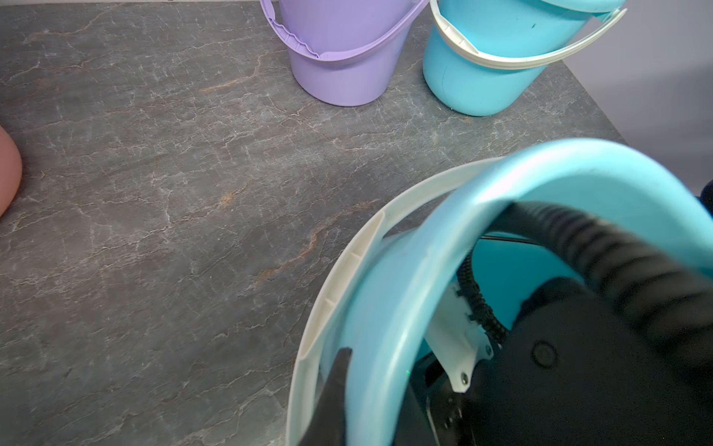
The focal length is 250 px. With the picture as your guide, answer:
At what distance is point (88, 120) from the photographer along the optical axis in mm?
307

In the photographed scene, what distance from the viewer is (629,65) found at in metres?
0.465

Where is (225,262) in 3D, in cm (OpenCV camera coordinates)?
(-14.4, 4.3, 27.1)

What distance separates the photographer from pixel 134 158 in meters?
0.299

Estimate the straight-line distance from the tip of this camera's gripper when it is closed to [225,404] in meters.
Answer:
0.206

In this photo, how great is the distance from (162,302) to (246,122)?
22.7cm

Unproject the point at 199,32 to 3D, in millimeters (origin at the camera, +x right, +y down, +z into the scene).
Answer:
(-251, -274, 392)

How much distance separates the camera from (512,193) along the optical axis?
77 millimetres

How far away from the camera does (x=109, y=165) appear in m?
0.291

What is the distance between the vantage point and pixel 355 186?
332 mm

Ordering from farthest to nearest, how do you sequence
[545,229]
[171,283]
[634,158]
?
1. [171,283]
2. [634,158]
3. [545,229]

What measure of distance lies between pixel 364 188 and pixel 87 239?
0.992 ft

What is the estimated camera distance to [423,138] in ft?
1.255

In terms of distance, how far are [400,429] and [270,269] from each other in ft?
0.782

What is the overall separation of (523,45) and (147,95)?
0.478 m

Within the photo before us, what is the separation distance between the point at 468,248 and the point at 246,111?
36.7 cm

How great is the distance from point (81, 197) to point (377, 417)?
0.379m

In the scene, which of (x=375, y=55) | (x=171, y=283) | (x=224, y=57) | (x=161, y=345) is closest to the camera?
(x=161, y=345)

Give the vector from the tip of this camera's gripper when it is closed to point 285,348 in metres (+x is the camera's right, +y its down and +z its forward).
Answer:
(-0.074, 0.069, 0.154)

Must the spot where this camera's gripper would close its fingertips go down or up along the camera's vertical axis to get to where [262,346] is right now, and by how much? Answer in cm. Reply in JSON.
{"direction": "down", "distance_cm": 6.6}

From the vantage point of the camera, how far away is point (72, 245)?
254mm

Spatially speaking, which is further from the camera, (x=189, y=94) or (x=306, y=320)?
(x=189, y=94)

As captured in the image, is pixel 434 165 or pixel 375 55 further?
pixel 434 165

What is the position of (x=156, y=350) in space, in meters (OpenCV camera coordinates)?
(-0.189, 0.114, 0.232)

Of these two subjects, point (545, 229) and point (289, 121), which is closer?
point (545, 229)

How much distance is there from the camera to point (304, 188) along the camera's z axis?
12.55 inches

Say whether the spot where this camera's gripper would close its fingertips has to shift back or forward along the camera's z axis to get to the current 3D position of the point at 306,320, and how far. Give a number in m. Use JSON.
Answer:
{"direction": "forward", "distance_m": 0.165}
